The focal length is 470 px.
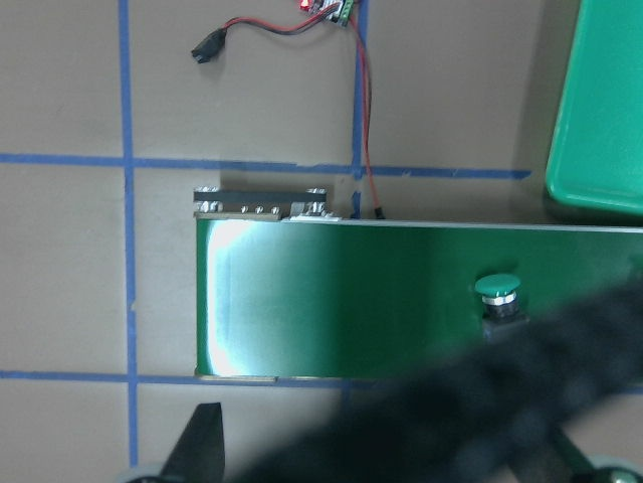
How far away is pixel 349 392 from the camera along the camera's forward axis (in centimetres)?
52.8

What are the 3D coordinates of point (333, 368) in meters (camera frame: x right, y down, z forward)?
(0.009, 0.121, 0.451)

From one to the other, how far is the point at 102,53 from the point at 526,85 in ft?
1.424

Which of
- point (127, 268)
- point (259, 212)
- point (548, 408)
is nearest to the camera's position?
point (548, 408)

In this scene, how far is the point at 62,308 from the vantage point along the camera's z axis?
0.511 metres

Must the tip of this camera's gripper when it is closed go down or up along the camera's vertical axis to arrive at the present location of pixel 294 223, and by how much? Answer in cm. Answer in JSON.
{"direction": "up", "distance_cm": 7.5}

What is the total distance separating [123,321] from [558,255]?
455 millimetres

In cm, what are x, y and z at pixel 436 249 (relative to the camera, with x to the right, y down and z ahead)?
(10.5, 0.5, 43.5)

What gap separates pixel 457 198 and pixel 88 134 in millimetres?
392

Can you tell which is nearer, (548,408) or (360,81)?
(548,408)

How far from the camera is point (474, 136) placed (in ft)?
1.599

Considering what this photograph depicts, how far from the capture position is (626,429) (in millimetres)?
538

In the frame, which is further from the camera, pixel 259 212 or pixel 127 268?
pixel 127 268

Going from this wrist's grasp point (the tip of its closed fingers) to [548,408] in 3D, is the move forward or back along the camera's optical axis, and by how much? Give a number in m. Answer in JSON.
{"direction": "forward", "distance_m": 0.079}

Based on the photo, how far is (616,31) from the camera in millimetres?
471

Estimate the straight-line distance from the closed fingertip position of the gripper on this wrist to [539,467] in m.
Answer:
0.058

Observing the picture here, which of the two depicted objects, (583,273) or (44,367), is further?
(44,367)

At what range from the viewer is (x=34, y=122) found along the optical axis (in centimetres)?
48.0

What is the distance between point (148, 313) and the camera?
51.3 centimetres

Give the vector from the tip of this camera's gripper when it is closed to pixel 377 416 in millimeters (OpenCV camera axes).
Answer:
(10, 17, 40)

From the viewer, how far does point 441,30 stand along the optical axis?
470mm

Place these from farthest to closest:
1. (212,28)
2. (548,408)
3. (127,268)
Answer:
(127,268) > (212,28) > (548,408)

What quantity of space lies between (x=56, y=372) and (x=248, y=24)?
0.432 meters

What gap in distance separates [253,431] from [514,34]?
1.677ft

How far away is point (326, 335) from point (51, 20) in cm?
41.6

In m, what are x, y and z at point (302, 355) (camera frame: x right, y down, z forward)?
(-0.021, 0.108, 0.449)

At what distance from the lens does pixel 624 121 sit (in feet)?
1.591
